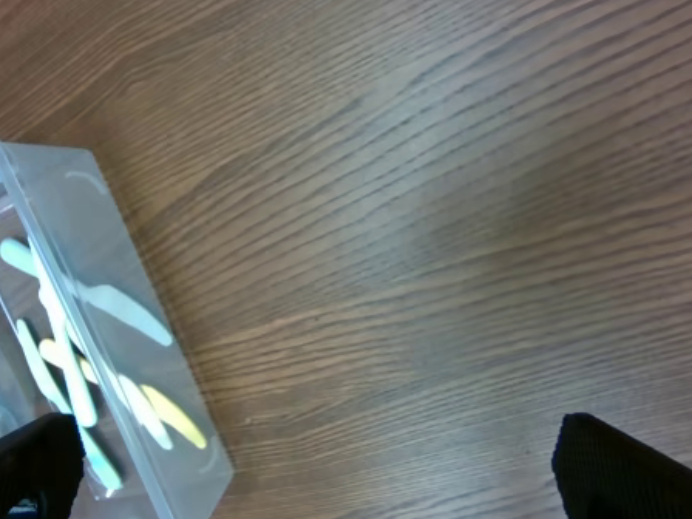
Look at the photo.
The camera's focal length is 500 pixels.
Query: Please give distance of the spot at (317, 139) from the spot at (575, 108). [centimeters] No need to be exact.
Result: 16 centimetres
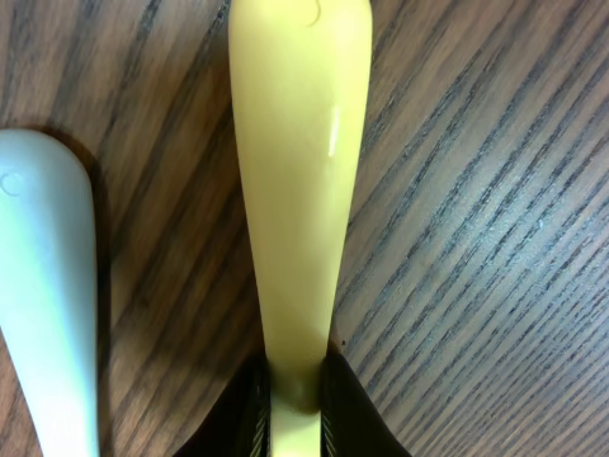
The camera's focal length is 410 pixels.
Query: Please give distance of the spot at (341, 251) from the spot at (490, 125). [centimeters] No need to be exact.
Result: 4 centimetres
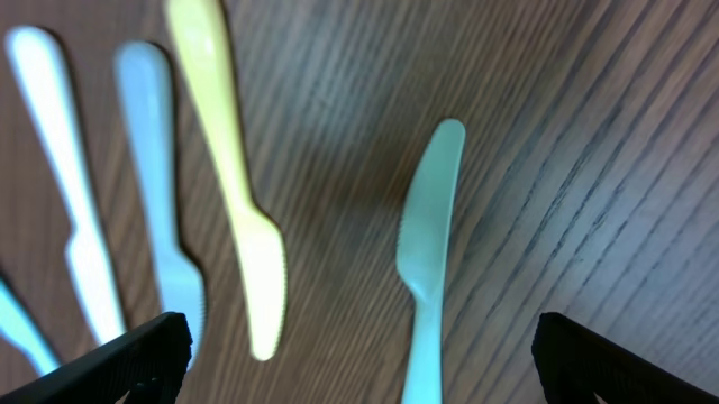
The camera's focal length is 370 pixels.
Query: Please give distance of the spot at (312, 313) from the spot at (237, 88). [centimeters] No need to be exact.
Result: 11 centimetres
